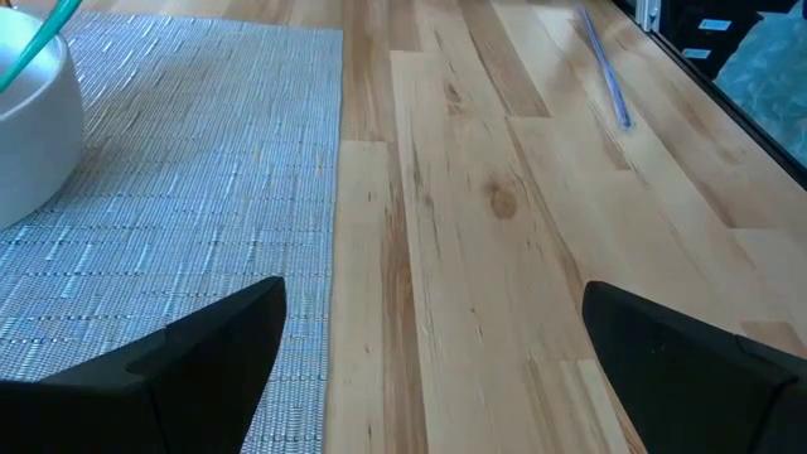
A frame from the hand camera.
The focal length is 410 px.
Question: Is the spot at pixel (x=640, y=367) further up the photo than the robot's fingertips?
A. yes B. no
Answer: B

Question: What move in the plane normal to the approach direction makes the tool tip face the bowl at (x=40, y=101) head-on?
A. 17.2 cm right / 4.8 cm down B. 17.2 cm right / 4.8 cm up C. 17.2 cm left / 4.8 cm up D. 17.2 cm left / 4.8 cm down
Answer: C

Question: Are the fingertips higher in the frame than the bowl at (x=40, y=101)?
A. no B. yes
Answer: A

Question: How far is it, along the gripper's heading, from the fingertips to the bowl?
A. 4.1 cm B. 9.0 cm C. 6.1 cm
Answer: B

